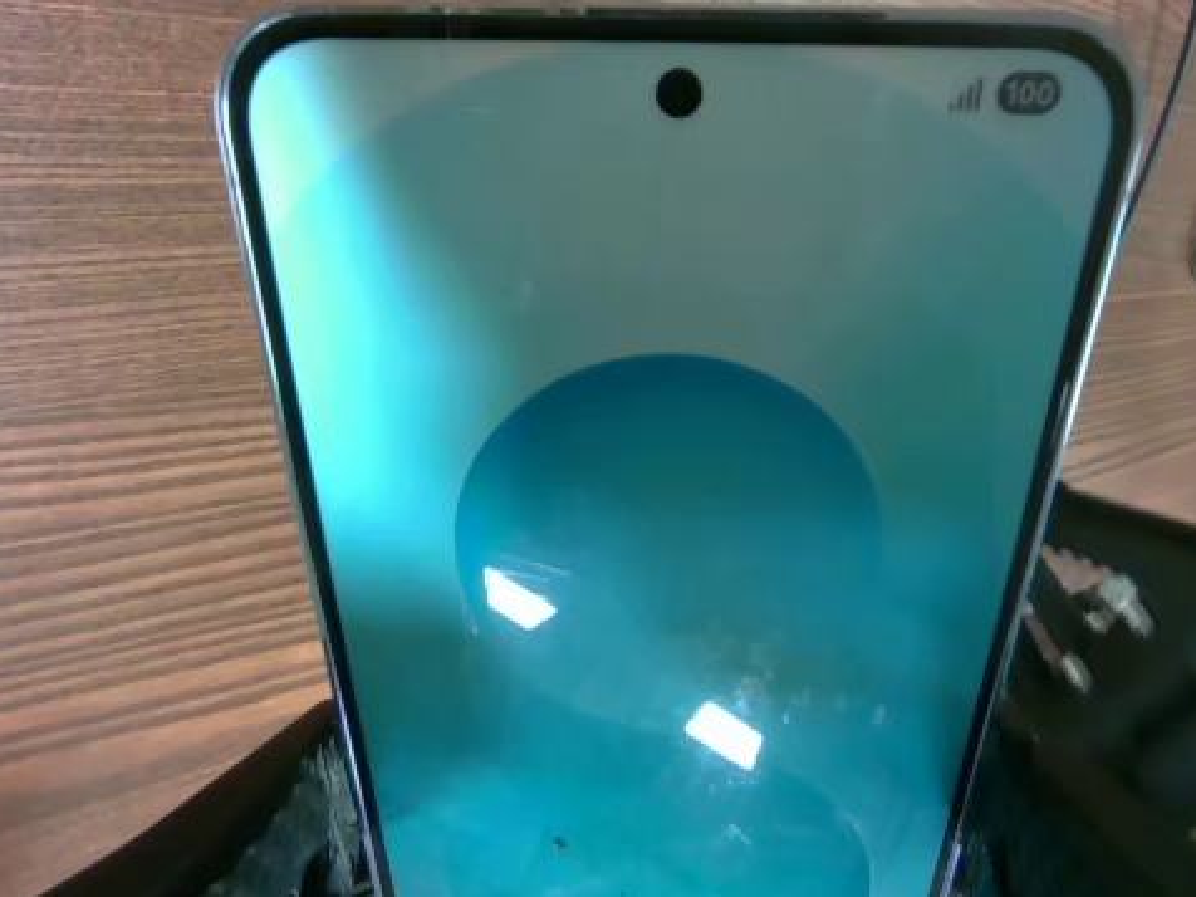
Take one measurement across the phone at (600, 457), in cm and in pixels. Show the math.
Real span ≈ 7.4 cm
Opposite edges: (290, 457), (1056, 457)
Span in the image = 1056 − 290 = 766 px
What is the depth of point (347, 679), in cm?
8.9
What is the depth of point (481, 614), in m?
0.086
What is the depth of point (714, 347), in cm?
7.4
